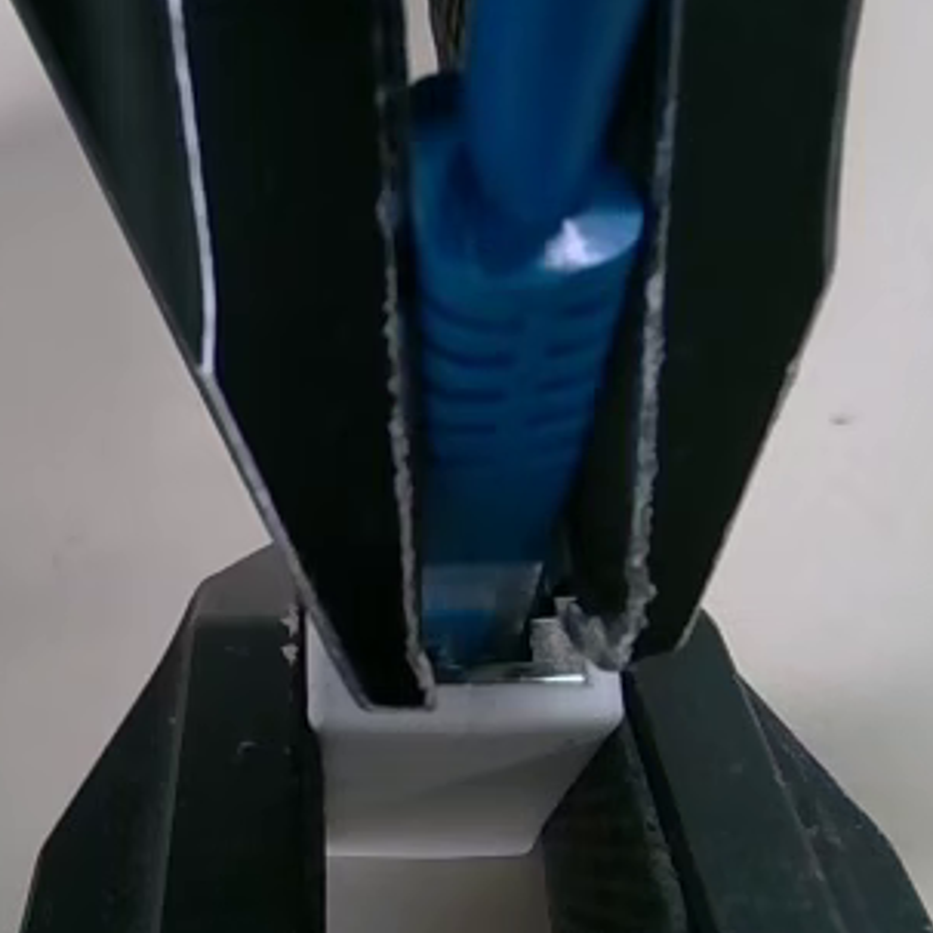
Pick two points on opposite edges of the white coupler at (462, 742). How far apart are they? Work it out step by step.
True size ≈ 1.7 cm
Endpoints: (321, 742), (601, 742)
Apparent size = 601 − 321 = 280 px
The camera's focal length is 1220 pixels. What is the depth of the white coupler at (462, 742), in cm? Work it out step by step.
Depth = focal length × true size ÷ apparent size = 1220 × 1.7 ÷ 280 = 7.4 cm
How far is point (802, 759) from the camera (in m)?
0.069
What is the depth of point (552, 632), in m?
0.070
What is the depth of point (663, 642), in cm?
6.3
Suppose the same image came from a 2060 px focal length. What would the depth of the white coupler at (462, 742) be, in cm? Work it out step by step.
Depth = focal length × true size ÷ apparent size = 2060 × 1.7 ÷ 280 = 12.5 cm
